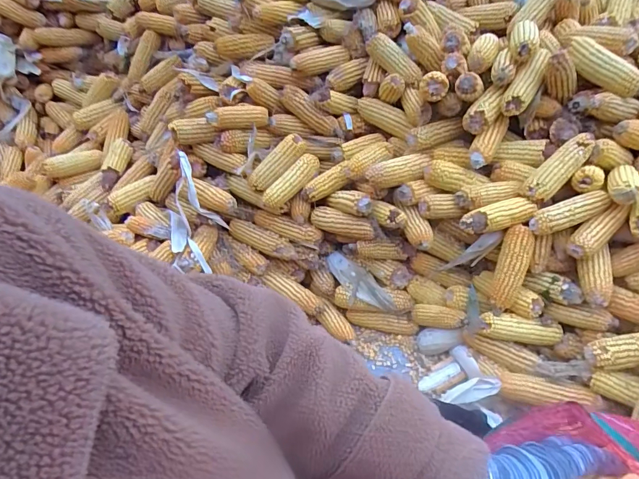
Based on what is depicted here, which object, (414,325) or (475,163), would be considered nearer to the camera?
(475,163)

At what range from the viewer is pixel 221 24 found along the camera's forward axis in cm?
87.7

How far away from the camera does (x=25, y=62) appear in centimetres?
111.0

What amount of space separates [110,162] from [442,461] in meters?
0.980

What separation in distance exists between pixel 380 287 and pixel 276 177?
1.043ft

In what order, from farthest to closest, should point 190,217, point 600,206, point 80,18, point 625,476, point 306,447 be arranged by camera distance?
1. point 80,18
2. point 190,217
3. point 600,206
4. point 625,476
5. point 306,447

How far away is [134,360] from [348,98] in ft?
2.485

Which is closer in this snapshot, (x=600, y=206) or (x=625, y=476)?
(x=625, y=476)

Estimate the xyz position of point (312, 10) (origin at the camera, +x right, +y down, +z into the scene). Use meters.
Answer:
(-0.014, -0.460, 0.832)

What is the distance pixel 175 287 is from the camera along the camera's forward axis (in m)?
0.277

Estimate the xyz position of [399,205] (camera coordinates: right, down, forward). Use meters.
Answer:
(0.153, -0.066, 0.797)

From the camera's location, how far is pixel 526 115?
79.4cm

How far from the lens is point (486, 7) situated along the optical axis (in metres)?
0.896

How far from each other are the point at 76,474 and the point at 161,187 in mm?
835

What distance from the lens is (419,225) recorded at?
2.584ft

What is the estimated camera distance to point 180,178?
87.1cm

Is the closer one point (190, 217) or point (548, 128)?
point (548, 128)

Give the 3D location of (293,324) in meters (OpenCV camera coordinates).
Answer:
(-0.021, 0.069, 0.333)

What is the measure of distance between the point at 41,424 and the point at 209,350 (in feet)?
0.419

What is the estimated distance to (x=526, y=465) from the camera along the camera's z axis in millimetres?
315

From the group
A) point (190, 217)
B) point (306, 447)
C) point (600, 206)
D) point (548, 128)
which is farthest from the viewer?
point (190, 217)

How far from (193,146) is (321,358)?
0.714 m

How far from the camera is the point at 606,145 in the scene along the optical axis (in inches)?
29.19
